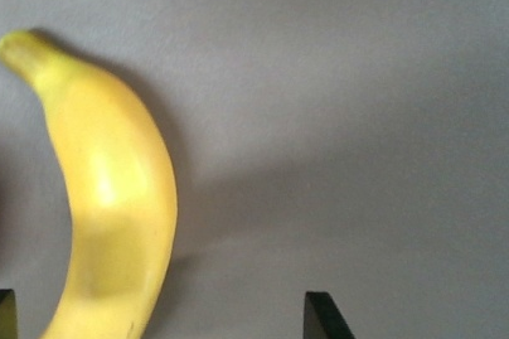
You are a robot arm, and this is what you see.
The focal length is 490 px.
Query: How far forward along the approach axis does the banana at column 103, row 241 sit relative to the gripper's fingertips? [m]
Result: About 0.010 m.
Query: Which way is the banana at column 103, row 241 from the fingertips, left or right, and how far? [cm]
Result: Close to 2.0 cm to the left.
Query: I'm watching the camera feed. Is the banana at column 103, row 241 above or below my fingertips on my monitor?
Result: The banana at column 103, row 241 appears above the fingertips in the photo.
